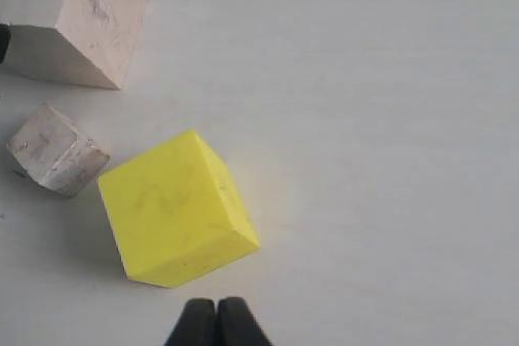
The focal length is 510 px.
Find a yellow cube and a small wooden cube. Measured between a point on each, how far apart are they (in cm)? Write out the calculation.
Yellow cube: pixel (180, 222), depth ≈ 25.0 cm
Small wooden cube: pixel (60, 157), depth ≈ 31.1 cm
Offset across the image ≈ 8.5 cm
Depth offset = 31.1 - 25.0 = 6.1 cm
Distance = √(offset across the image² + depth offset²) = √(8.5² + 6.1²) = 10.5 cm
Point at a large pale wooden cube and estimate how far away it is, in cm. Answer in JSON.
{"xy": [74, 17], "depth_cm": 29.4}
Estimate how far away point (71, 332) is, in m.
0.324
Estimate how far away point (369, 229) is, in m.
0.282
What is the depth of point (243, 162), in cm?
31.6
